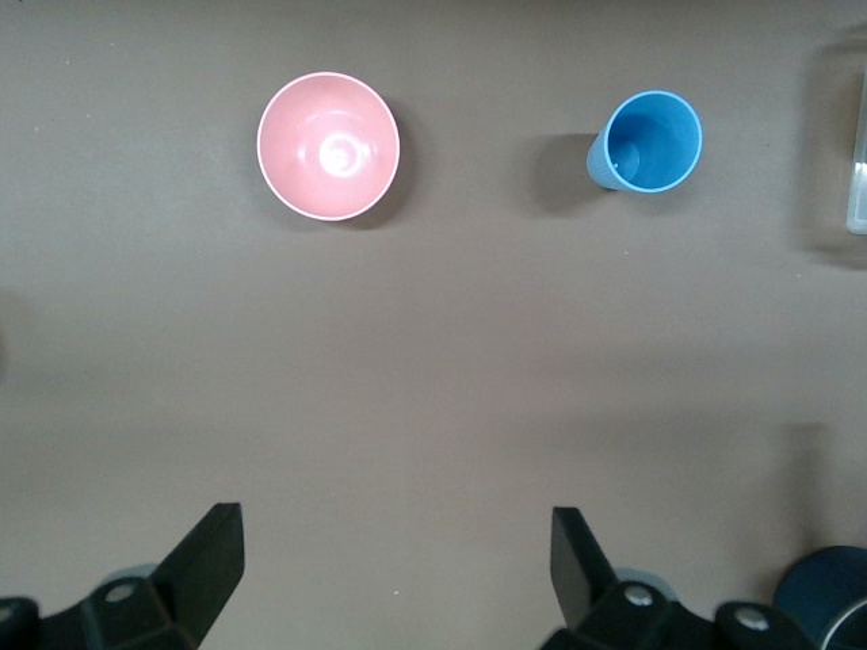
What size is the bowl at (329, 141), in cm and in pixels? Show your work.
Real span ≈ 13.8 cm
Edges: (328, 72), (328, 220)
Apparent span = 220 - 72 = 148 px
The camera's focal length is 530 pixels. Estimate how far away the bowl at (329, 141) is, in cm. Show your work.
Distance = focal length * real span / apparent span = 530 * 13.8 / 148 = 49.4 cm
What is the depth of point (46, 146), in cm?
54.9
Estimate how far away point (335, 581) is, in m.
0.615
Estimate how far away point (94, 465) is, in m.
0.599
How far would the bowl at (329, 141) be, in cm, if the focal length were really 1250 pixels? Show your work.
Distance = focal length * real span / apparent span = 1250 * 13.8 / 148 = 116.6 cm
